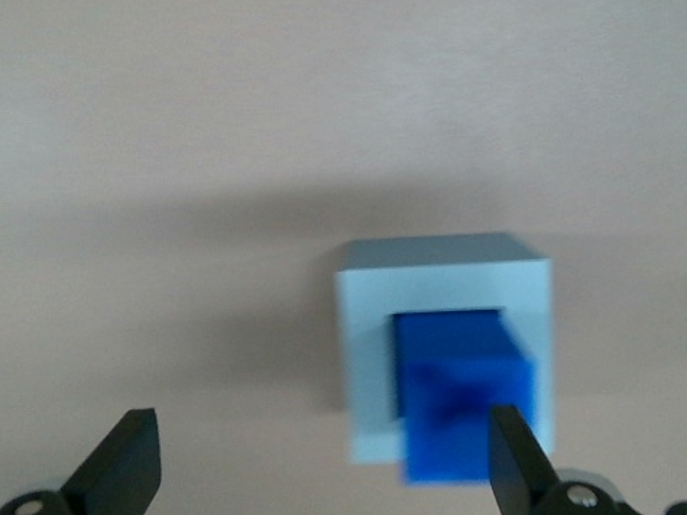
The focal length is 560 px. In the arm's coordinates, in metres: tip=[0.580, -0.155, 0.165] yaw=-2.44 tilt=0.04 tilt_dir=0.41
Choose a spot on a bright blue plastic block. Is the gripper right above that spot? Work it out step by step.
Bright blue plastic block: pixel (462, 365)
Where the gripper would land: (351, 306)
Offset right in the picture ≈ 0.041 m
Offset up in the picture ≈ -0.004 m
Picture right, in the arm's axes = (cos(yaw), sin(yaw)) = (cos(-2.44), sin(-2.44)) = (-0.764, -0.645)
Picture up, in the arm's axes = (-sin(yaw), cos(yaw)) = (0.645, -0.764)
Move = offset right × picture right + offset up × picture up = 0.041 × (-0.764, -0.645) + (-0.004) × (0.645, -0.764) = (-0.034, -0.023) m
New position = tip + move = (0.580, -0.155) + (-0.034, -0.023) = (0.546, -0.178) m
Distance to move = √((-0.034)² + (-0.023)²) = 0.041 m
Lined up (within 0.02 m)? 0.041 ≥ 0.02, so no
